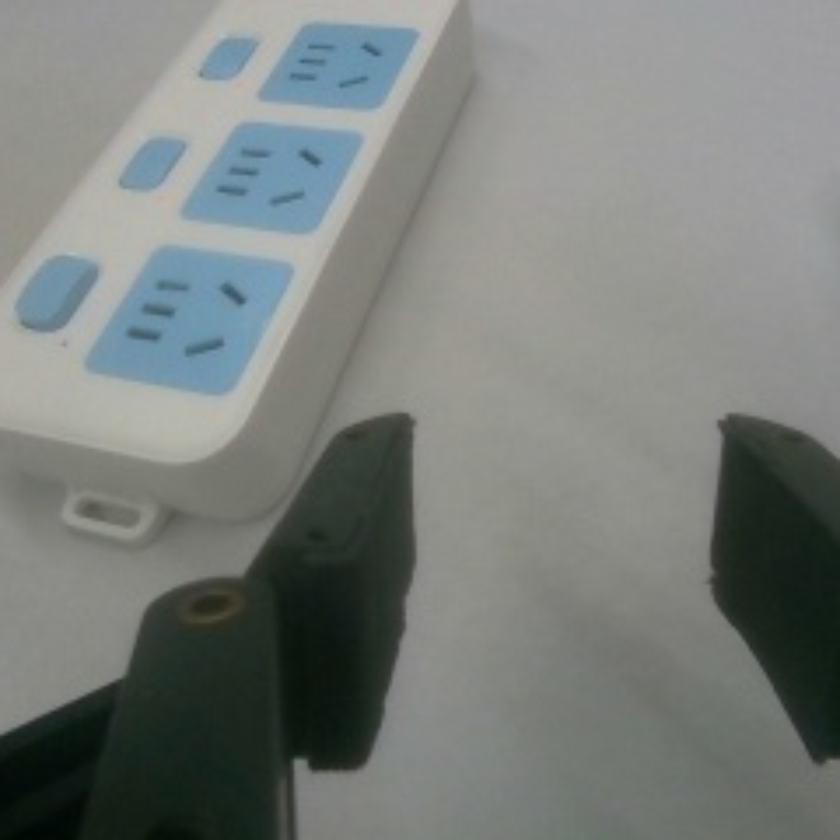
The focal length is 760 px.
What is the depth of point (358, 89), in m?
0.188
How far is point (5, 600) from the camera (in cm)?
15.8
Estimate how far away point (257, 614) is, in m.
0.066
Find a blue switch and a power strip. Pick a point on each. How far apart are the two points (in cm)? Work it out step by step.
Blue switch: at (61, 285), depth: about 15.9 cm
Power strip: at (141, 369), depth: about 14.9 cm
Gap in the image plane: about 2.9 cm
Depth gap = 15.9 - 14.9 = 1.0 cm
Straight-line distance = sqrt(gap in the image plane^2 + depth gap^2) = sqrt(2.9^2 + 1.0^2) = 3.1 cm
